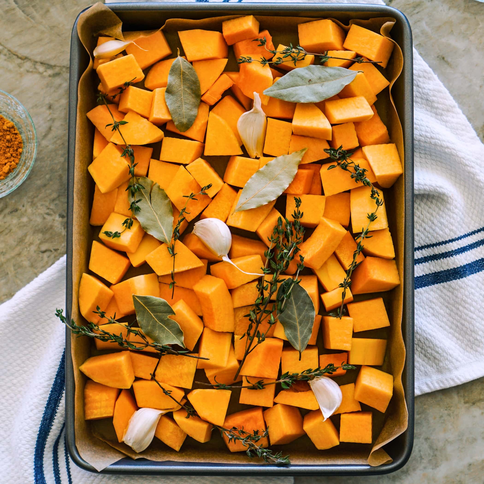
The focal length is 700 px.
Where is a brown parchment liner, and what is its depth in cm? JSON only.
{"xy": [84, 234], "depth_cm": 50.1}
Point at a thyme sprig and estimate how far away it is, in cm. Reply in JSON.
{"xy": [270, 287], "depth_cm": 48.8}
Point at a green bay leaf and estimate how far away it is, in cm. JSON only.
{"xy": [311, 84], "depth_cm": 48.9}
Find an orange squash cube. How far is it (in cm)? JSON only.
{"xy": [203, 44], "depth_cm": 49.7}
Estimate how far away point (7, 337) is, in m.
0.530
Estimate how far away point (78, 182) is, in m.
0.493
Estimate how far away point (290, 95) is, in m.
0.488
